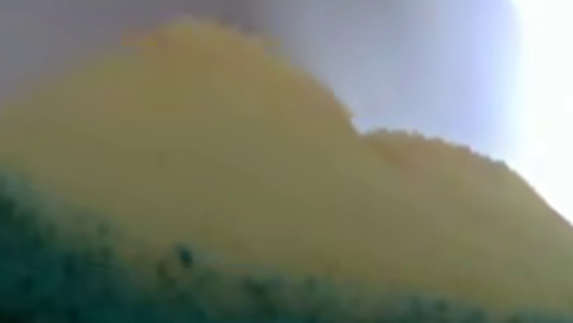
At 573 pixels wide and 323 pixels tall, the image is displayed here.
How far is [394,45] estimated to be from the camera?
12.5cm

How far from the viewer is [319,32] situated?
0.12 metres

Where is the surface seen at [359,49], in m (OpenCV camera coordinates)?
(0.012, -0.018, 0.124)

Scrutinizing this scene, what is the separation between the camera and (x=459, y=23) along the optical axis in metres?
0.13

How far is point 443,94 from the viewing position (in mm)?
130

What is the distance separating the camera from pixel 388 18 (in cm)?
12.4

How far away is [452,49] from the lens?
0.13 metres

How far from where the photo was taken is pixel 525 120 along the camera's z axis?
135mm

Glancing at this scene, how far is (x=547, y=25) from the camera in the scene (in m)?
0.13

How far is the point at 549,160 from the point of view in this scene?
138 mm
